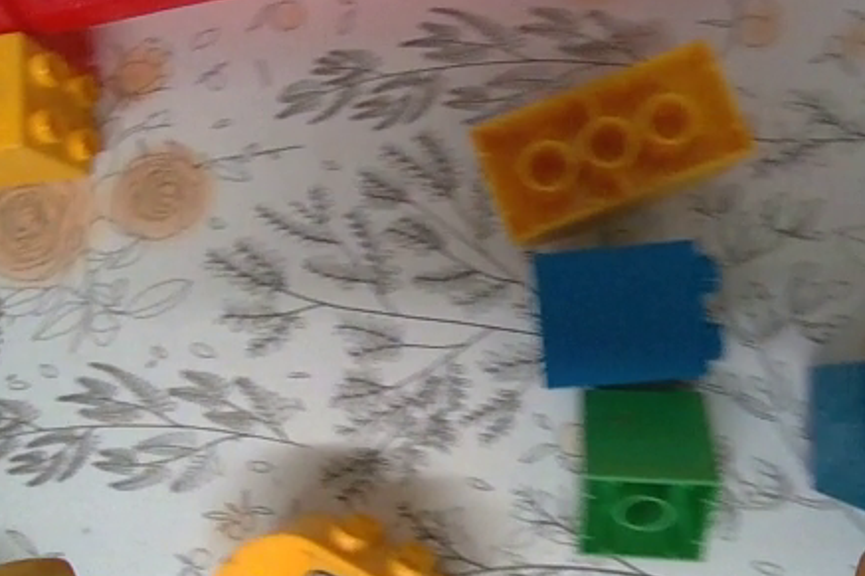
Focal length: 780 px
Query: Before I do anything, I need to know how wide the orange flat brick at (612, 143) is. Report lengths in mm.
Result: About 32mm
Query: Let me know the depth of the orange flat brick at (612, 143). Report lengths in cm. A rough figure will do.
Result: About 20cm
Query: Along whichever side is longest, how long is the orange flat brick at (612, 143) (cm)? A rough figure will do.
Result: About 6cm
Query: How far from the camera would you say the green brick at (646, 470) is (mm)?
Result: About 175mm
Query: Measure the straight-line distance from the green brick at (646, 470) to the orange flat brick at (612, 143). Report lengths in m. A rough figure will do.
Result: About 0.08m
